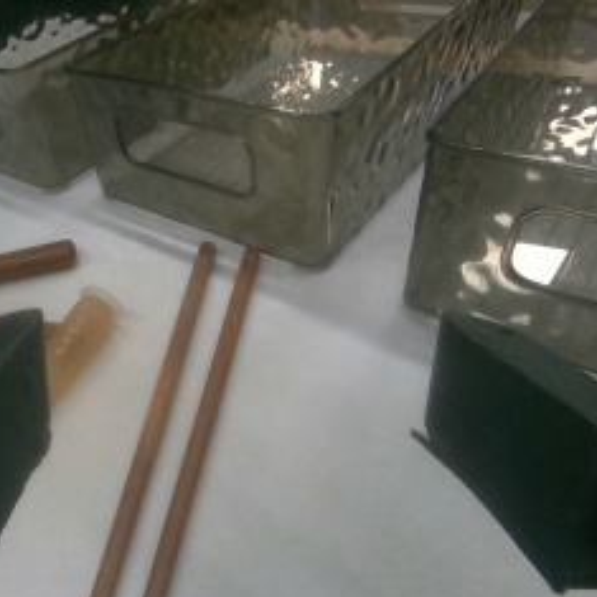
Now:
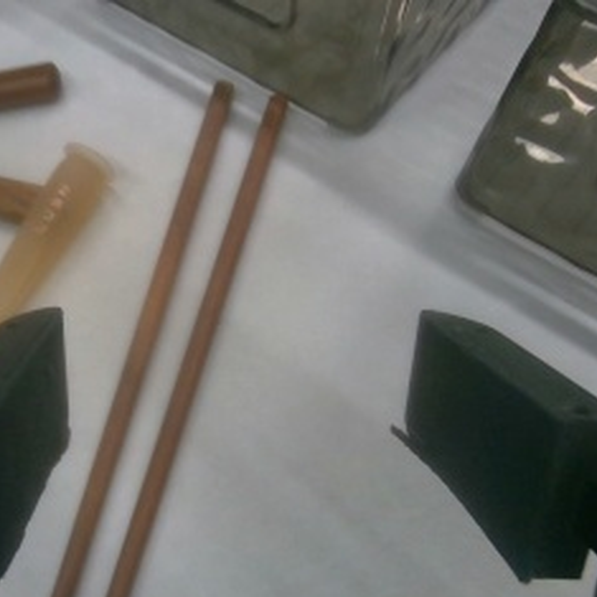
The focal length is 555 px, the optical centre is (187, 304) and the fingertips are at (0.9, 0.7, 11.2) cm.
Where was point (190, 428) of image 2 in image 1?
[197, 504]
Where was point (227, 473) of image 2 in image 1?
[239, 533]
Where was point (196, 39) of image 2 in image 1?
[184, 217]
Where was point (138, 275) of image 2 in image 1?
[144, 388]
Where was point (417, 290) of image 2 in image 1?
[386, 378]
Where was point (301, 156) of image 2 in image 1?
[275, 289]
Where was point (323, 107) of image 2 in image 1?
[288, 253]
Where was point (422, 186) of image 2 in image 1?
[378, 303]
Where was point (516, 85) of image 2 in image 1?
[422, 210]
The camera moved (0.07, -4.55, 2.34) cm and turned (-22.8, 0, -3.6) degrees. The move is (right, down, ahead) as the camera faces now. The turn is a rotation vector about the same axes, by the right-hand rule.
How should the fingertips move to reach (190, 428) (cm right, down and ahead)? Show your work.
In image 1: (197, 504)
Lens distortion: small
Without the rotation = (197, 504) rotated by (22.8, 0, 3.6) degrees = (191, 275)
Parallax in y = 275 - 428 = -153 px
Pixels from centre = 275 - 304 = -29 px
Depth = (focal length * move down - pixels from centre * move ahead) / parallax = (555 * (-4.55) - (-29) * 2.34) / (-153) = (-2525.25 - (-67.86)) / (-153) = -2457.39 / (-153) = 16.1 cm
Right of the camera = (x - centre x) * depth / focal length = (190 - 187) * 16.1 / 555 = 0.1 cm
Down from the camera = (y - centre y) * depth / focal length = (428 - 304) * 16.1 / 555 = 3.6 cm
From the fingertips = (right, down, depth) - fingertips = (0.1, 3.6, 16.1) - (0.9, 0.7, 11.2) = (-0.8, 2.9, 4.9) cm
Between the fingers? no
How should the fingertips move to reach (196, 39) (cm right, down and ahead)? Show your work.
In image 1: (184, 217)
Lens distortion: small
Without the rotation = (184, 217) rotated by (22.8, 0, 3.6) degrees = (198, -39)
Parallax in y = -39 - 39 = -78 px
Pixels from centre = -39 - 304 = -343 px
Depth = (focal length * move down - pixels from centre * move ahead) / parallax = (555 * (-4.55) - (-343) * 2.34) / (-78) = (-2525.25 - (-802.62)) / (-78) = -1722.63 / (-78) = 22.1 cm
Right of the camera = (x - centre x) * depth / focal length = (196 - 187) * 22.1 / 555 = 0.4 cm
Down from the camera = (y - centre y) * depth / focal length = (39 - 304) * 22.1 / 555 = -10.6 cm
From the fingertips = (right, down, depth) - fingertips = (0.4, -10.6, 22.1) - (0.9, 0.7, 11.2) = (-0.5, -11.3, 10.9) cm
Between the fingers? no
